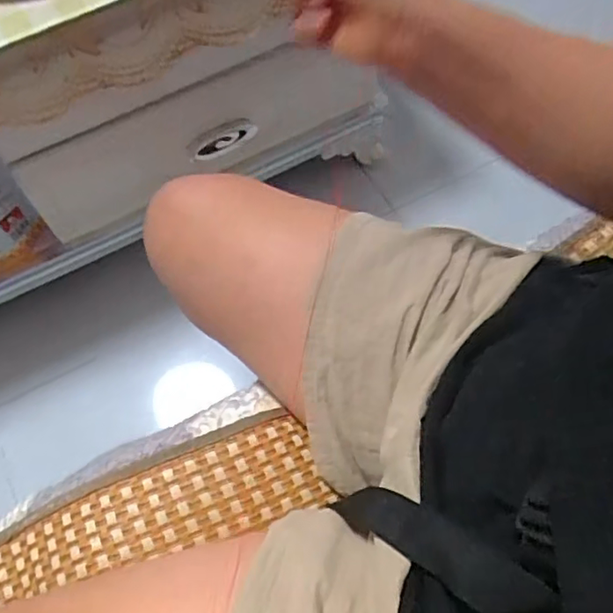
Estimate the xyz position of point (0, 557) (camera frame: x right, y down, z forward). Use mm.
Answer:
(-270, 221, 480)

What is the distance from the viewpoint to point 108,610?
1.171 ft

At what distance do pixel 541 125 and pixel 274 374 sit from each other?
0.286 m

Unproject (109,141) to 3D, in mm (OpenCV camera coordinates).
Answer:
(-267, -220, 784)

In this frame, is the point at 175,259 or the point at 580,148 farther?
the point at 175,259

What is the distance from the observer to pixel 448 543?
31.8 centimetres

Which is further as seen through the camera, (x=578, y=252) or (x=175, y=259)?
(x=578, y=252)

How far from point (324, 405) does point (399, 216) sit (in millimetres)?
743

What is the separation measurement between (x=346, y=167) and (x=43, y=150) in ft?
1.888

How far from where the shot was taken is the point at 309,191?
1129mm

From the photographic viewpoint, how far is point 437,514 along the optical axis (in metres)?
0.333

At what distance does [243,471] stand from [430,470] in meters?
0.189

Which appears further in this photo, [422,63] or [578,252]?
[578,252]

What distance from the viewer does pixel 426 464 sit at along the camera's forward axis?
36.0cm

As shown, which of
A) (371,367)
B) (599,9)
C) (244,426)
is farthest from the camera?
(599,9)

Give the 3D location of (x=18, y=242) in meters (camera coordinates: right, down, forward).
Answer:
(-0.439, -0.095, 0.864)

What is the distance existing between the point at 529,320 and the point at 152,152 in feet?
2.066

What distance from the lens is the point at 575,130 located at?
1.290ft

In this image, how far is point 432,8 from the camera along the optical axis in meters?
0.369

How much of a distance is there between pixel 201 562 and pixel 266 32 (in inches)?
25.10

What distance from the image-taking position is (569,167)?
404mm

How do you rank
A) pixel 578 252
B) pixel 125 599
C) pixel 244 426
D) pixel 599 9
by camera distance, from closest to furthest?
pixel 125 599 < pixel 244 426 < pixel 578 252 < pixel 599 9

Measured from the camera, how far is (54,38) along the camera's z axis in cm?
60.4
